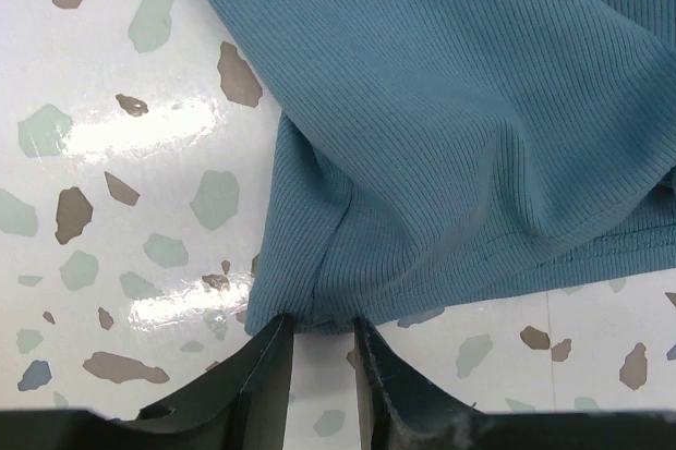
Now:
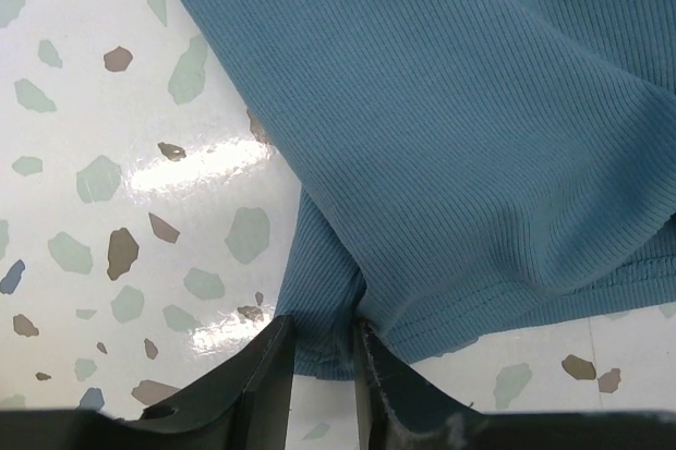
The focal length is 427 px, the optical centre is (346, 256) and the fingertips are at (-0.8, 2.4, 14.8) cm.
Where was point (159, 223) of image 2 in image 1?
[117, 184]
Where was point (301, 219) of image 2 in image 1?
[277, 184]
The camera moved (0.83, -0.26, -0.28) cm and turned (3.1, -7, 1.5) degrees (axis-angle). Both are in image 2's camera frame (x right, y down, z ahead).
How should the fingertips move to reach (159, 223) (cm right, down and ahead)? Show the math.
Same point in image 1: (117, 184)
Lens distortion: small
Corrected for the turn = (117, 184) rotated by (-3.1, 7, -1.5) degrees = (180, 216)
Shift in x = 180 − 159 = 21 px
Pixels from centre = 180 − 346 = -166 px
Depth = (focal length × move right − pixels from centre × move ahead) ÷ shift = (427 × 0.83 − (-166) × (-0.28)) ÷ 21 = (354.41 − 46.48) ÷ 21 = 307.93 ÷ 21 = 14.7 cm
Right of the camera = (x − centre x) × depth ÷ focal length = (159 − 346) × 14.7 ÷ 427 = -6.4 cm
Down from the camera = (y − centre y) × depth ÷ focal length = (223 − 256) × 14.7 ÷ 427 = -1.1 cm
From the fingertips = (right, down, depth) − fingertips = (-6.4, -1.1, 14.7) − (-0.8, 2.4, 14.8) = (-5.6, -3.5, -0.1) cm
Between the fingers? no
